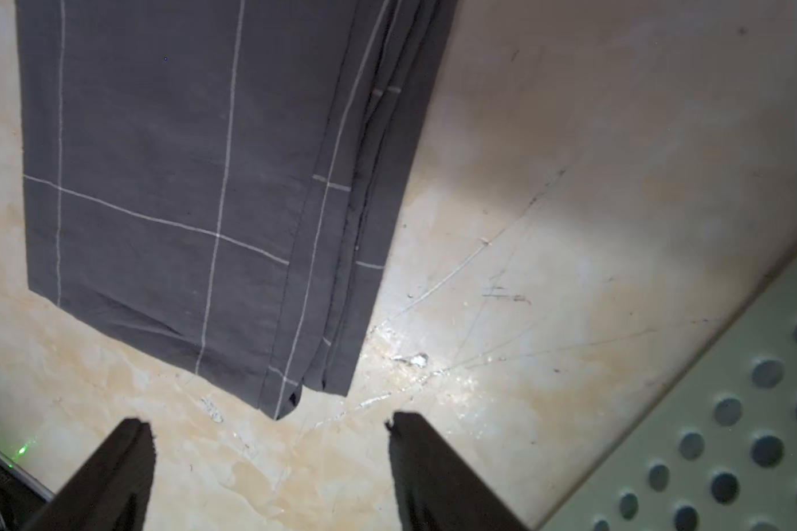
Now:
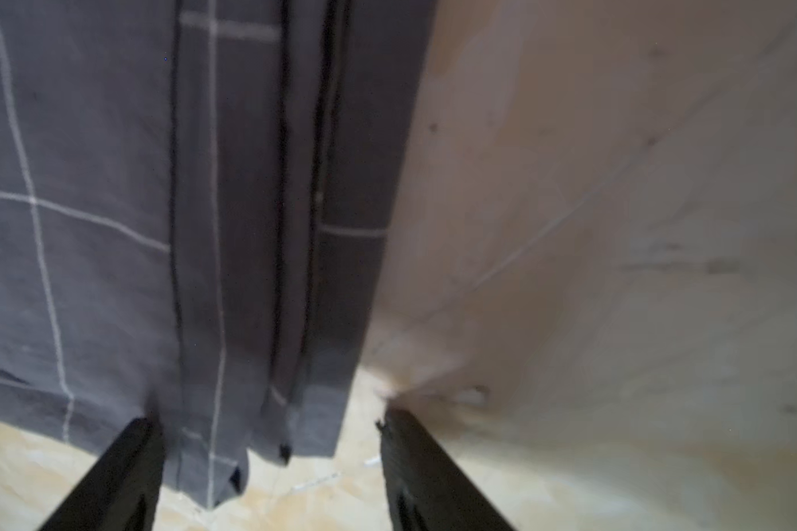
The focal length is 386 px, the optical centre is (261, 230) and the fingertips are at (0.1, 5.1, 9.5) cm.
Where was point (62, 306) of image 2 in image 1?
[216, 291]
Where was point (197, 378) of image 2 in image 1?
[284, 334]
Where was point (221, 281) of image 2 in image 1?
[310, 281]
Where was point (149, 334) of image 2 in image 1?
[264, 307]
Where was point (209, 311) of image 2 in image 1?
[300, 296]
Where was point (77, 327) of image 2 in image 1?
[221, 303]
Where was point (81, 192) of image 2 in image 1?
[246, 234]
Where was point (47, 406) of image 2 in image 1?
[188, 350]
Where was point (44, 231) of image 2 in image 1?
[219, 250]
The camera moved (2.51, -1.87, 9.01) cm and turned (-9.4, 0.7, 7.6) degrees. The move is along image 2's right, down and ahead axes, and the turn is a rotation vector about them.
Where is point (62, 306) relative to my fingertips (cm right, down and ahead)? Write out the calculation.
Match in image 1: (216, 291)
Lens distortion: small
Corrected for the turn = (216, 291) rotated by (9.4, -0.7, -7.6) degrees = (216, 233)
Parallax in x = 216 - 62 = 154 px
Pixels from centre = 216 - 261 = -45 px
Depth = (focal length × move right - pixels from centre × move ahead) / parallax = (386 × 2.51 - (-45) × 9.01) / 154 = (968.86 - (-405.45)) / 154 = 1374.31 / 154 = 8.9 cm
Right of the camera ≈ -4.6 cm
Down from the camera ≈ 1.6 cm
Offset = (right, down, depth) - fingertips = (-4.6, 1.6, 8.9) - (0.1, 5.1, 9.5) = (-4.7, -3.5, -0.6) cm
Between the fingers? no
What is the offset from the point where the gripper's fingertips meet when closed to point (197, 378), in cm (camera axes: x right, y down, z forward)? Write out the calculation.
Match in image 1: (284, 334)
Lens distortion: small
Corrected for the turn = (284, 334) rotated by (9.4, -0.7, -7.6) degrees = (288, 265)
Parallax in y = 265 - 378 = -113 px
Pixels from centre = 265 - 230 = 35 px
Depth = (focal length × move down - pixels from centre × move ahead) / parallax = (386 × (-1.87) - 35 × 9.01) / (-113) = (-721.82 - 315.35) / (-113) = -1037.17 / (-113) = 9.2 cm
Right of the camera ≈ -1.5 cm
Down from the camera ≈ 3.3 cm
Offset = (right, down, depth) - fingertips = (-1.5, 3.3, 9.2) - (0.1, 5.1, 9.5) = (-1.6, -1.8, -0.3) cm
Between the fingers? maybe
